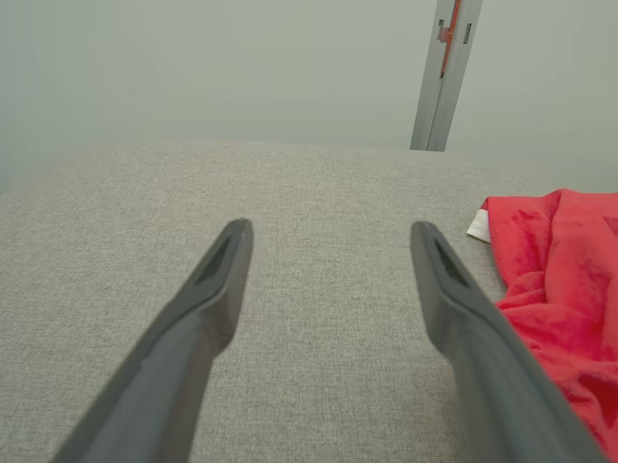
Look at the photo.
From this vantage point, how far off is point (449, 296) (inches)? roughly 3 inches
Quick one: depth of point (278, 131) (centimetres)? roughly 81 centimetres
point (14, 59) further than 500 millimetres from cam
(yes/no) yes
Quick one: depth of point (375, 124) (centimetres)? roughly 80 centimetres
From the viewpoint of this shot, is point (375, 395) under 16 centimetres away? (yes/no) no
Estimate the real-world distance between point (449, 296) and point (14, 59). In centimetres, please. roughly 96 centimetres
